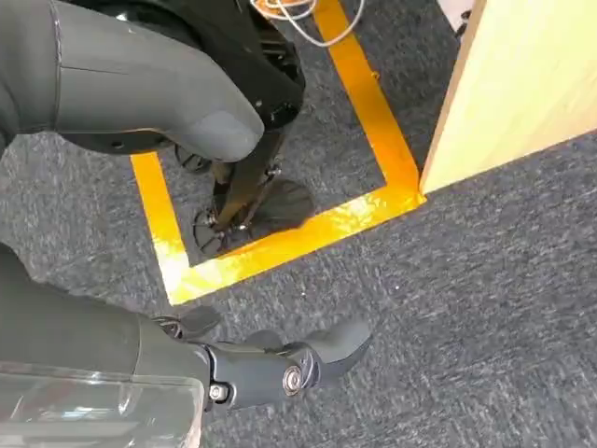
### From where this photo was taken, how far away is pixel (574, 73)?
51.1 cm

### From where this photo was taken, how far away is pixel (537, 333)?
68.5 cm

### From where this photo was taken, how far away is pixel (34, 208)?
87.5 cm

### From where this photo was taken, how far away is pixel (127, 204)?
84.8 cm

